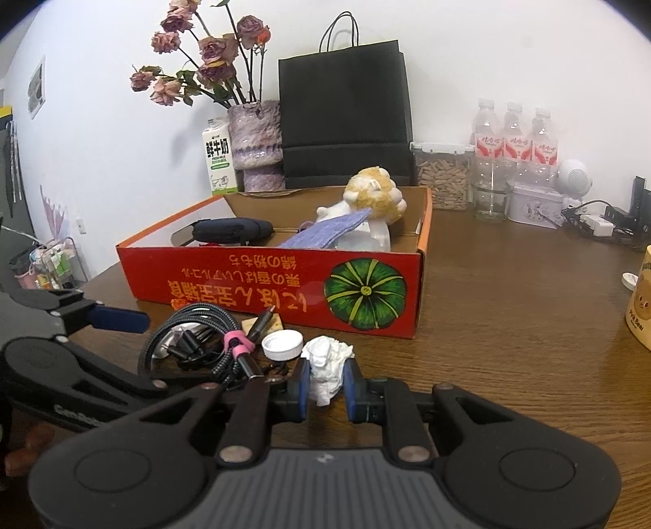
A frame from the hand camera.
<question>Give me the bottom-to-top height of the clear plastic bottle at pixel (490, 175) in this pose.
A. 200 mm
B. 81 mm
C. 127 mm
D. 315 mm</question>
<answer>A</answer>
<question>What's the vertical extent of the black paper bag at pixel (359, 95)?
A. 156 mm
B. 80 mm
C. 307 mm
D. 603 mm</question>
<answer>C</answer>
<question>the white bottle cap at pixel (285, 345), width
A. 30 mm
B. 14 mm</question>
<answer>A</answer>
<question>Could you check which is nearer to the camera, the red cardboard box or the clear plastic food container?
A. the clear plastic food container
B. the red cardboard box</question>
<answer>B</answer>
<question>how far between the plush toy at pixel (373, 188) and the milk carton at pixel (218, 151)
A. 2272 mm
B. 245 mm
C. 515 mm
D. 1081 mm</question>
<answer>C</answer>
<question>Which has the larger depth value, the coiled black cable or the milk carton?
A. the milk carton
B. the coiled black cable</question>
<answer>A</answer>
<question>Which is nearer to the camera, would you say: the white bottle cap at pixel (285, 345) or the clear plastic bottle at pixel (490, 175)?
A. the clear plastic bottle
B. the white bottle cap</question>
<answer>B</answer>
